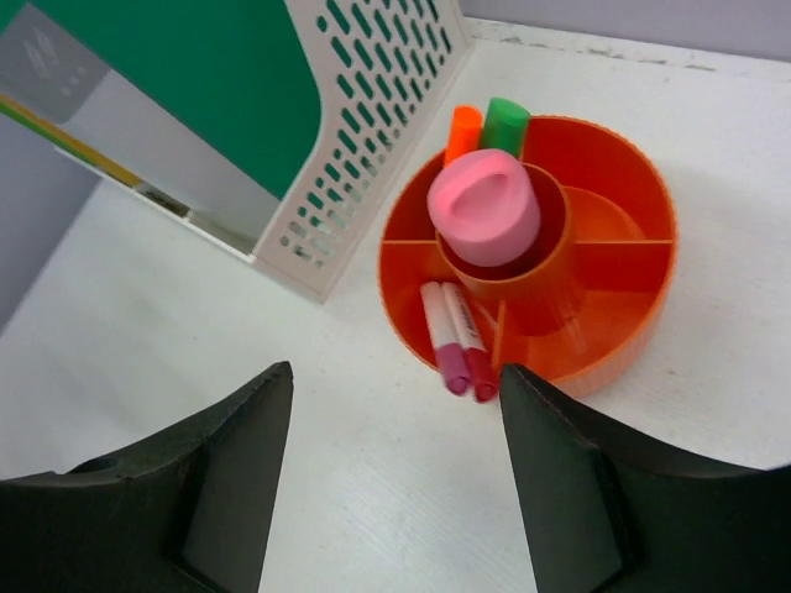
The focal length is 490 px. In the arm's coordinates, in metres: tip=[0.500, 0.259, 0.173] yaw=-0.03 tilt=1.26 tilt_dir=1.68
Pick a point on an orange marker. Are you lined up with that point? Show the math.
Orange marker: at (467, 120)
Where the gripper would land if lowered straight down: (512, 437)
Gap right in the image ≈ 0.015 m (measured parallel to the ground, though from here the point appears left of the landing spot)
Gap up in the image ≈ 0.148 m
Image right, in the arm's axes = (cos(yaw), sin(yaw)) = (cos(-0.03), sin(-0.03)) = (1.000, -0.030)
Image up, in the arm's axes = (-sin(yaw), cos(yaw)) = (0.030, 1.000)
Move = gap right * image right + gap up * image up = 0.015 * (1.000, -0.030) + 0.148 * (0.030, 1.000) = (0.019, 0.148) m
Target = tip + move = (0.500, 0.259) + (0.019, 0.148) = (0.519, 0.407) m
Length of the move = sqrt(0.019^2 + 0.148^2) = 0.149 m
Lined up (within 0.02 m)? 0.149 >= 0.02, so no
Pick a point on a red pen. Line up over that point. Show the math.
Red pen: at (485, 379)
Where the gripper would land if lowered straight down: (512, 437)
Gap right in the image ≈ 0.010 m (measured parallel to the ground, though from here the point appears left of the landing spot)
Gap up in the image ≈ 0.014 m
Image right, in the arm's axes = (cos(yaw), sin(yaw)) = (cos(-0.03), sin(-0.03)) = (1.000, -0.030)
Image up, in the arm's axes = (-sin(yaw), cos(yaw)) = (0.030, 1.000)
Move = gap right * image right + gap up * image up = 0.010 * (1.000, -0.030) + 0.014 * (0.030, 1.000) = (0.010, 0.014) m
Target = tip + move = (0.500, 0.259) + (0.010, 0.014) = (0.510, 0.273) m
Length of the move = sqrt(0.010^2 + 0.014^2) = 0.017 m
Lined up to begin with (within 0.02 m)? 0.017 < 0.02, so yes
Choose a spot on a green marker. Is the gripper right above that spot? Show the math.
Green marker: at (507, 120)
Where the gripper would land if lowered straight down: (512, 437)
Gap right in the image ≈ 0.034 m
Gap up in the image ≈ 0.143 m
Image right, in the arm's axes = (cos(yaw), sin(yaw)) = (cos(-0.03), sin(-0.03)) = (1.000, -0.030)
Image up, in the arm's axes = (-sin(yaw), cos(yaw)) = (0.030, 1.000)
Move = gap right * image right + gap up * image up = 0.034 * (1.000, -0.030) + 0.143 * (0.030, 1.000) = (0.038, 0.142) m
Target = tip + move = (0.500, 0.259) + (0.038, 0.142) = (0.538, 0.401) m
Length of the move = sqrt(0.038^2 + 0.142^2) = 0.147 m
Lined up (within 0.02 m)? 0.147 >= 0.02, so no
